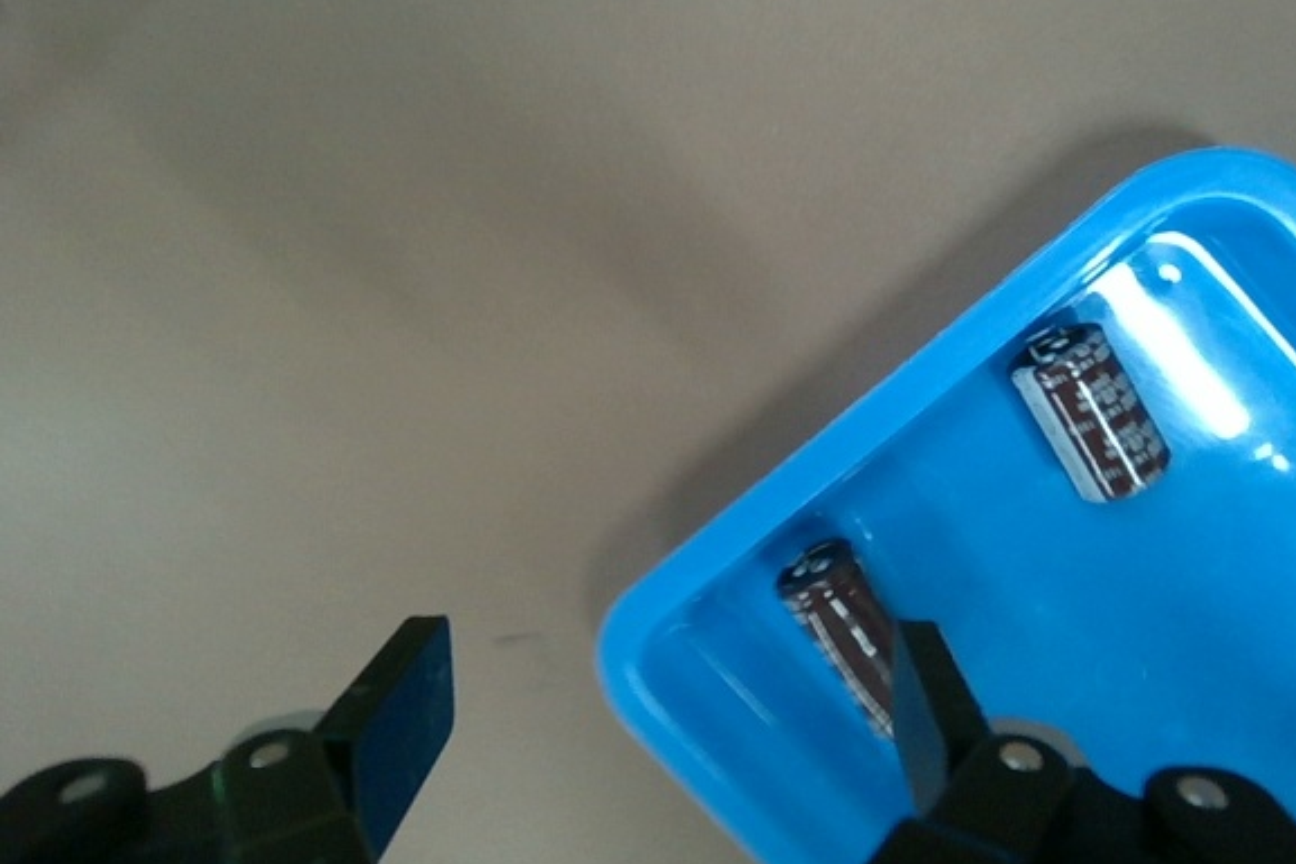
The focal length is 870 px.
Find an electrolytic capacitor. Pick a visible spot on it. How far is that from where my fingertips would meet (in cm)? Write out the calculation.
Where the fingertips would meet: at (671, 677), depth ≈ 16.4 cm
Electrolytic capacitor: at (1070, 378), depth ≈ 24.6 cm
Ahead = object depth - fingertip depth = 24.6 - 16.4 = 8.2 cm
Right of the fingertips ≈ 10.8 cm
Down from the fingertips ≈ -5.4 cm
Straight-line distance = sqrt(ahead^2 + right^2 + down^2) = sqrt(8.2^2 + 10.8^2 + (-5.4)^2) = 14.6 cm
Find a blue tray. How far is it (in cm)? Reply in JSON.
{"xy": [1236, 618], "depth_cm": 28.4}
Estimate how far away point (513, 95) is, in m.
0.283
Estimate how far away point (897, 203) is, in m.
0.274
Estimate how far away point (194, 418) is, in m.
0.328
